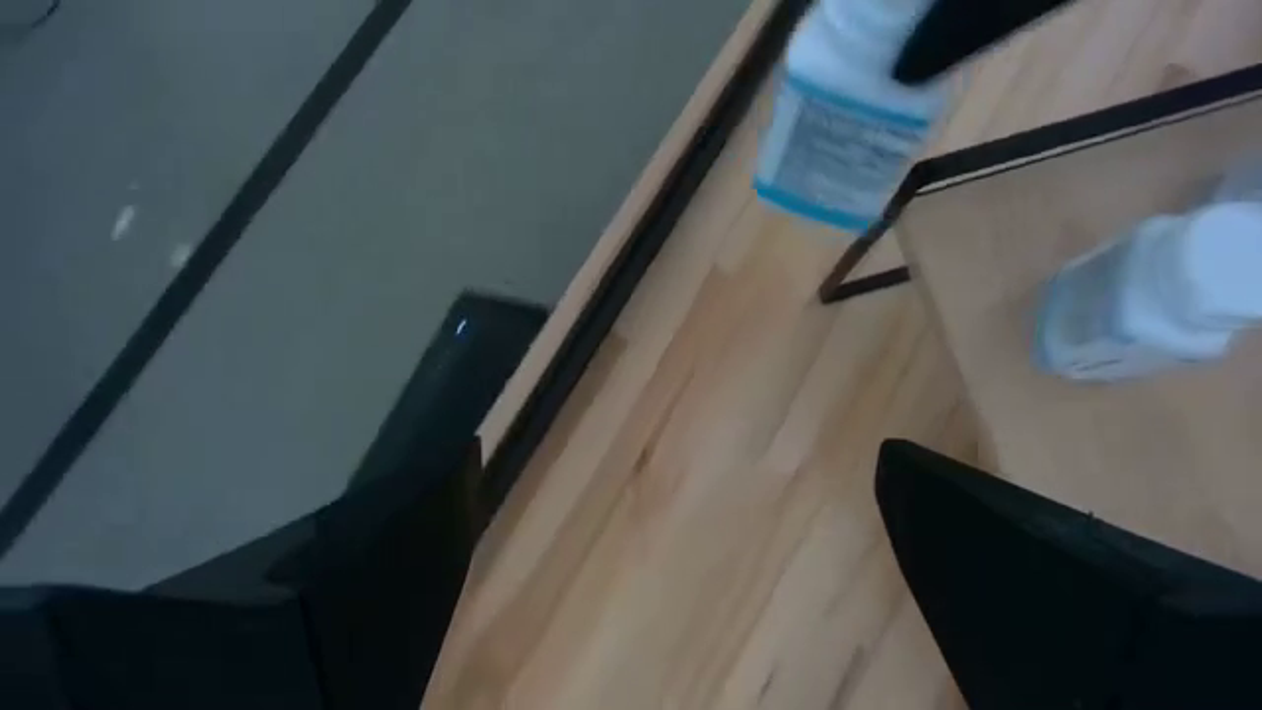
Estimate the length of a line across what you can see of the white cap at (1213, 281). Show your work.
True span ~ 3.9 cm
Opposite edges: (1213, 206), (1213, 326)
Span in pixels = 326 - 206 = 120 px
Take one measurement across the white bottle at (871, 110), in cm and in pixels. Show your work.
True span ~ 4.5 cm
Opposite edges: (781, 86), (931, 126)
Span in pixels = sqrt((931 - 781)**2 + (126 - 86)**2) = 155 px
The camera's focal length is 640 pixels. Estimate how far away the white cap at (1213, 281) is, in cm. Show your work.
Depth = focal length * true span / span in pixels = 640 * 3.9 / 120 = 20.8 cm
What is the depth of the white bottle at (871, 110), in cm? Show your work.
Depth = focal length * true span / span in pixels = 640 * 4.5 / 155 = 18.6 cm
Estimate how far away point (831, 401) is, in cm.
42.5
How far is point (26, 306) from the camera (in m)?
1.394
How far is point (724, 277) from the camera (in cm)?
44.8
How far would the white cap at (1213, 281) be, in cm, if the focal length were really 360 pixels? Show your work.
Depth = focal length * true span / span in pixels = 360 * 3.9 / 120 = 11.7 cm
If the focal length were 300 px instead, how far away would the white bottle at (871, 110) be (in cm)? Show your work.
Depth = focal length * true span / span in pixels = 300 * 4.5 / 155 = 8.7 cm
